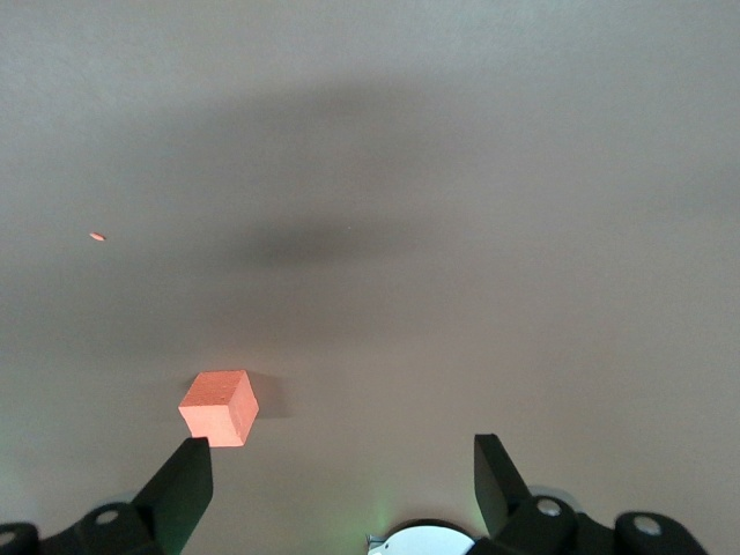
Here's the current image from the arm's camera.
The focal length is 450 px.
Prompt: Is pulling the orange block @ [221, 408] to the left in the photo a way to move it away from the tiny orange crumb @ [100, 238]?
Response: no

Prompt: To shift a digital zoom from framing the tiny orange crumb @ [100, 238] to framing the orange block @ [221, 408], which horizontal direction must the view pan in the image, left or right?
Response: right

